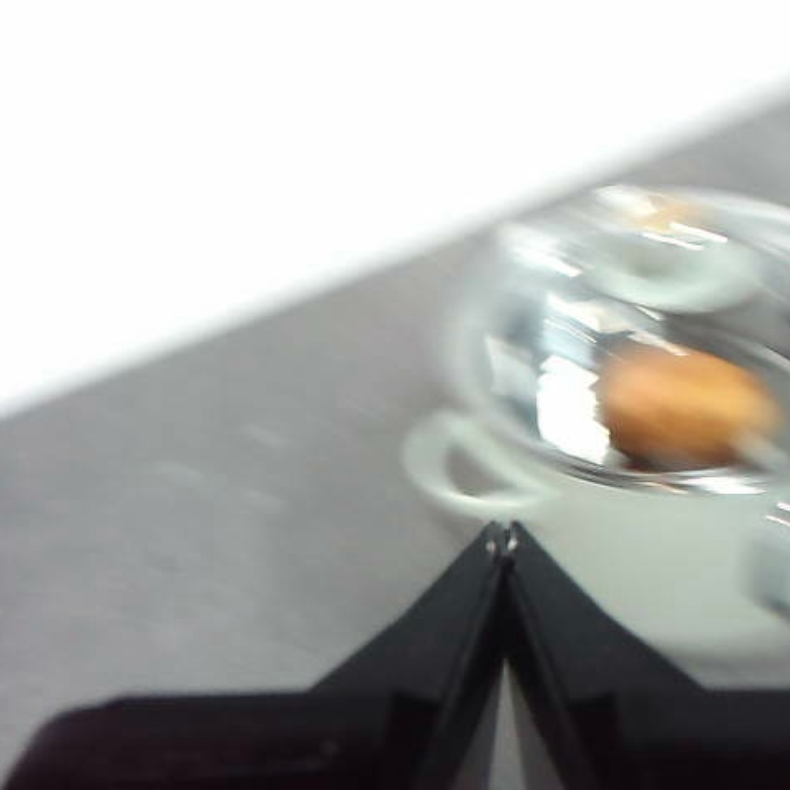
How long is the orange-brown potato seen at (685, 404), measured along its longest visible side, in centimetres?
9.8
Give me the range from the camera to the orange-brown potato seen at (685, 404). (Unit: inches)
15.4
